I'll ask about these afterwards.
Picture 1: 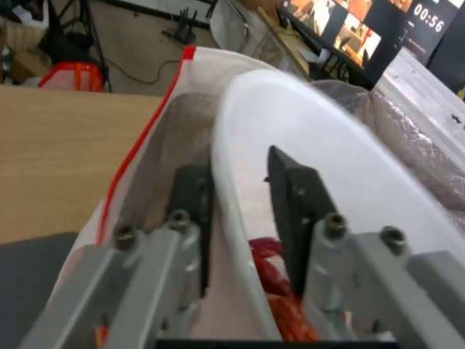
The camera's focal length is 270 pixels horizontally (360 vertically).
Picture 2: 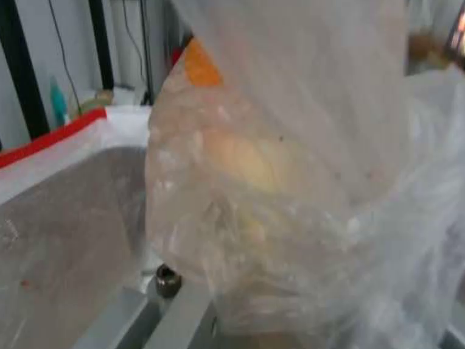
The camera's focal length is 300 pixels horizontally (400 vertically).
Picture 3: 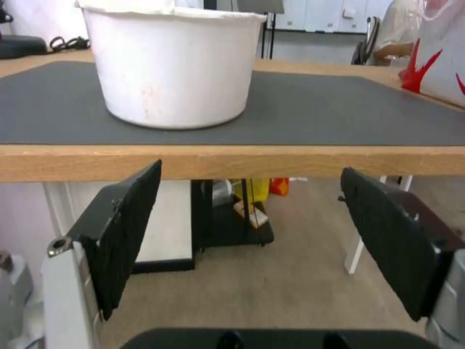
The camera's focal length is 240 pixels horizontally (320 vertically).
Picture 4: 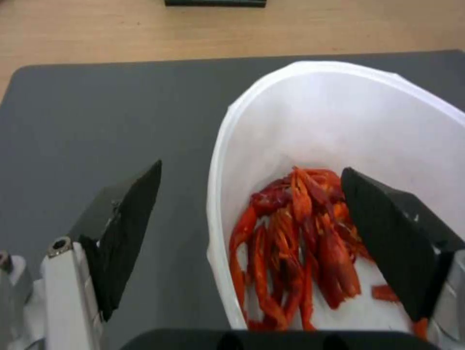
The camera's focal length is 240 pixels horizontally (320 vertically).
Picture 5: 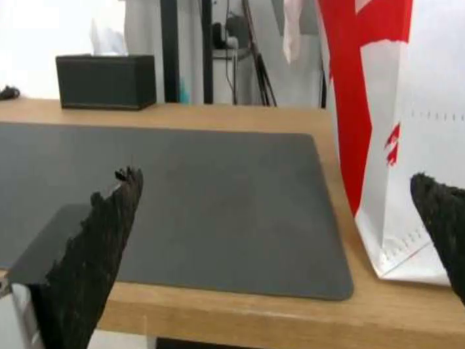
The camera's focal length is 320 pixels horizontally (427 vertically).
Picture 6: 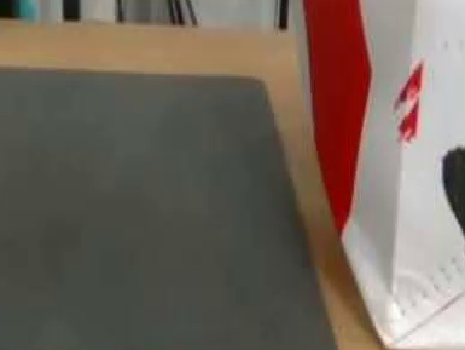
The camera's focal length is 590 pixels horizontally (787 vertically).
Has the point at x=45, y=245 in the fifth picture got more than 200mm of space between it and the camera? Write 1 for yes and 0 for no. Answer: 0
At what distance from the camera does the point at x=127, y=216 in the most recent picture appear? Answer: Approx. 364mm.
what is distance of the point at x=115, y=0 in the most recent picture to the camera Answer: Approx. 2005mm.
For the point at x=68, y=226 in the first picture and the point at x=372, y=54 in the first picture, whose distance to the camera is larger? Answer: The point at x=372, y=54 in the first picture.
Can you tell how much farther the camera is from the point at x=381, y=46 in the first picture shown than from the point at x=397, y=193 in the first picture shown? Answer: Approx. 897mm.
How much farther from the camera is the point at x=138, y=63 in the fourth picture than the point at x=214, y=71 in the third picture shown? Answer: 88mm.
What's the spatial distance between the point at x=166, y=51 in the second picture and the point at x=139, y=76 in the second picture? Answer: Approx. 513mm.
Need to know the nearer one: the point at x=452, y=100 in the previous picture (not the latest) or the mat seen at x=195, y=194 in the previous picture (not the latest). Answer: The point at x=452, y=100 in the previous picture (not the latest).
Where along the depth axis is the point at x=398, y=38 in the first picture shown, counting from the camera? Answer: Approx. 1084mm.
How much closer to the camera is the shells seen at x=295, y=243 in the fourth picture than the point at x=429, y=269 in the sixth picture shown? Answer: 62mm.
